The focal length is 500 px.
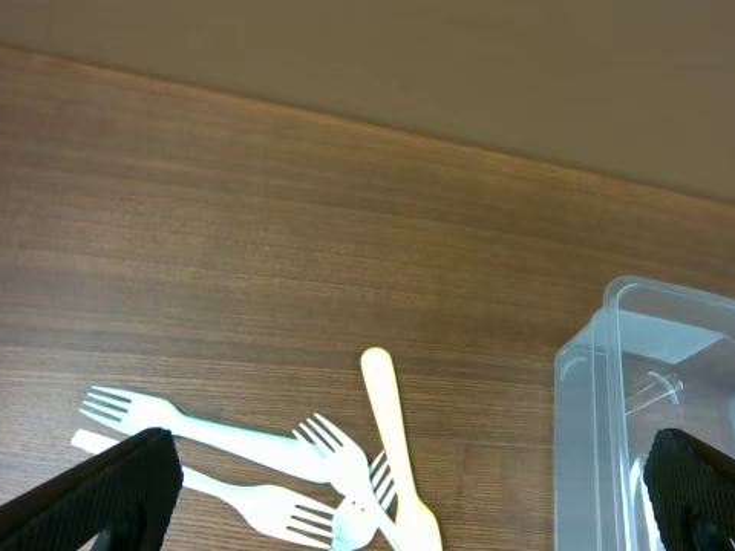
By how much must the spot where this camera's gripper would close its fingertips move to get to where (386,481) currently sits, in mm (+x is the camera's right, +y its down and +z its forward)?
(4, 98, 224)

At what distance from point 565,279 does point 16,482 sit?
15.94 inches

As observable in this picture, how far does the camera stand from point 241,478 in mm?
314

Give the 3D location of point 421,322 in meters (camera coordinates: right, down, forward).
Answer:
(0.042, 0.036, 0.380)

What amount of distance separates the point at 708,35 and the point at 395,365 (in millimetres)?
337

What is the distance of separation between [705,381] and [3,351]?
1.651 feet

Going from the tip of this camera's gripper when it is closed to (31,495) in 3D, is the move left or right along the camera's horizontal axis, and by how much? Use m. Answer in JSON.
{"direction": "left", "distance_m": 0.054}

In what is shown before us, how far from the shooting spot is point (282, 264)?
392mm

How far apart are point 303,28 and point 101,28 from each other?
17.2 cm

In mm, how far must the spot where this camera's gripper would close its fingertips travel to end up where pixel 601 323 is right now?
246

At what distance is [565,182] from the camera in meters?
0.472

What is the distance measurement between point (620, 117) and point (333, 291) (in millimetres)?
298

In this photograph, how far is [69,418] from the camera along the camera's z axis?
0.322 meters

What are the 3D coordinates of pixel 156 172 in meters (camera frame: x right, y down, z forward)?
(-0.169, -0.084, 0.420)

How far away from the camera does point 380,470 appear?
32.1cm

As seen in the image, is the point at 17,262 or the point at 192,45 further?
the point at 192,45

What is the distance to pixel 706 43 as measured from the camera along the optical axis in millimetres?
350

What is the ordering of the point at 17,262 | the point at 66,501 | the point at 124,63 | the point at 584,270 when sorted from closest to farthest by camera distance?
the point at 66,501 → the point at 17,262 → the point at 584,270 → the point at 124,63

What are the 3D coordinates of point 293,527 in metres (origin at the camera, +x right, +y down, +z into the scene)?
(-0.044, 0.151, 0.301)

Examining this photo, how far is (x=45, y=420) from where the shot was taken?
1.049 feet

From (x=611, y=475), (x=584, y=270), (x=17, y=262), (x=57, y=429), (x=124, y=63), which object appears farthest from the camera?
(x=124, y=63)

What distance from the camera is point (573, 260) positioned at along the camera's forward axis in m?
0.426

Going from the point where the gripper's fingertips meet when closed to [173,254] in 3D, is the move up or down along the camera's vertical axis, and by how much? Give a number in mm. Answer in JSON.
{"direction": "up", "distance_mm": 49}

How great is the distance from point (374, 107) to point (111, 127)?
0.735 feet

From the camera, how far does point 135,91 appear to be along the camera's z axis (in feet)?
1.509

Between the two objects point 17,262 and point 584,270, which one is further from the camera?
point 584,270

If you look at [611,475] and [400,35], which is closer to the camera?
[611,475]
